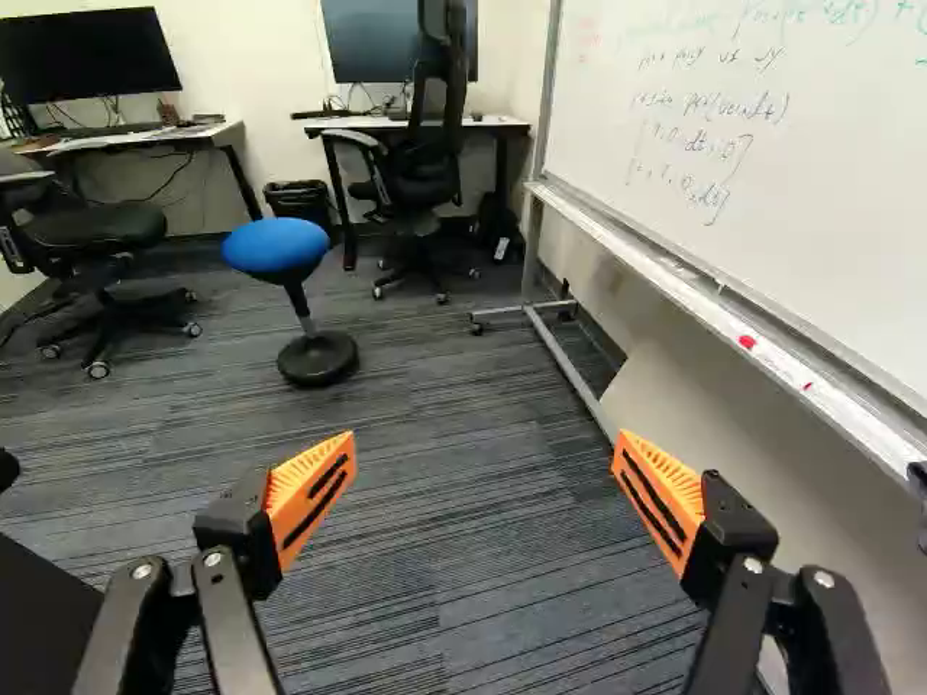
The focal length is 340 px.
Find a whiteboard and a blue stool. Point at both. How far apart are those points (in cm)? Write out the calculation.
Whiteboard: pixel (751, 131), depth: about 55.2 cm
Blue stool: pixel (278, 252), depth: about 105.4 cm
Offset across the image: about 105.8 cm
Depth offset = 105.4 - 55.2 = 50.2 cm
Straight-line distance = sqrt(offset across the image^2 + depth offset^2) = sqrt(105.8^2 + 50.2^2) = 117.1 cm
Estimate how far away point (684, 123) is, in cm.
67.3
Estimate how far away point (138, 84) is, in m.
1.751
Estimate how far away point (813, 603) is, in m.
0.092
